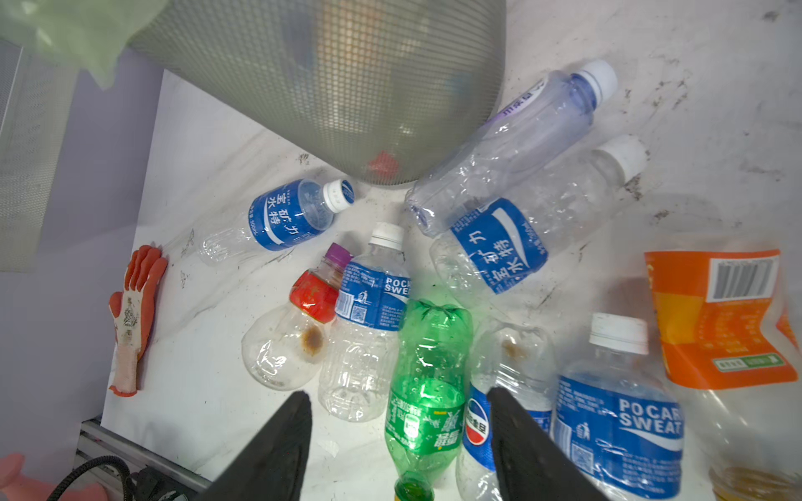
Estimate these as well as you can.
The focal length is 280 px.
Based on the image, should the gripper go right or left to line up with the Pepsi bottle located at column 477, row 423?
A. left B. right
B
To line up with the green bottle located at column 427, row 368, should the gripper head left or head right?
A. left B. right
B
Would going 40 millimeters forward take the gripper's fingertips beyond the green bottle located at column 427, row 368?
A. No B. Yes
A
